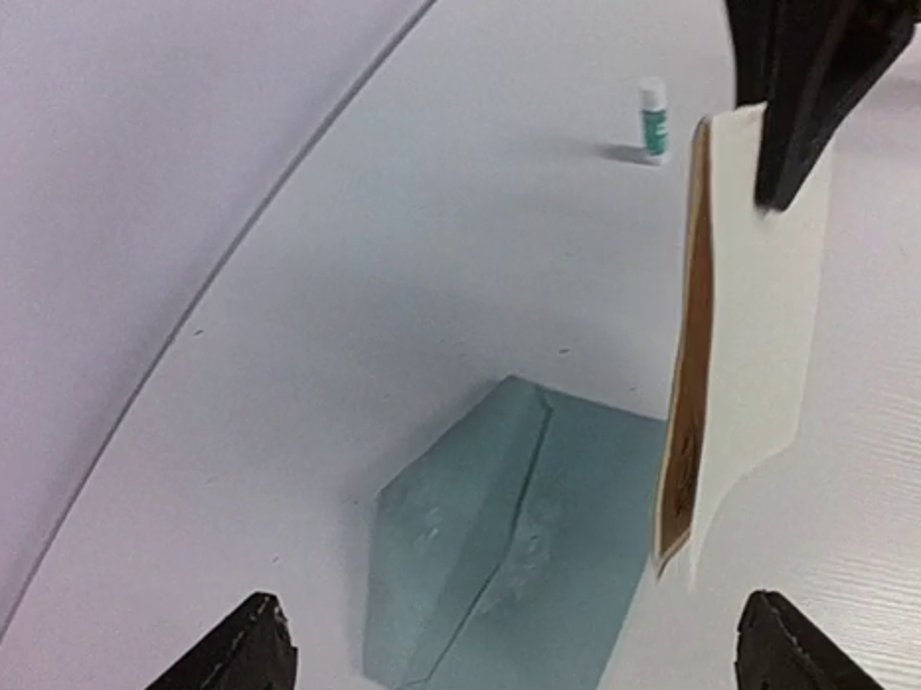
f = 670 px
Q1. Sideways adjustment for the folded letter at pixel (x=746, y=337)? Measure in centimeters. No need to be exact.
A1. Right: 6 centimeters.

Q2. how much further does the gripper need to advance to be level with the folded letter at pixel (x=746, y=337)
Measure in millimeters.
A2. 88 millimeters.

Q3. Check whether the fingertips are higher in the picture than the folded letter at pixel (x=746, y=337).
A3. No.

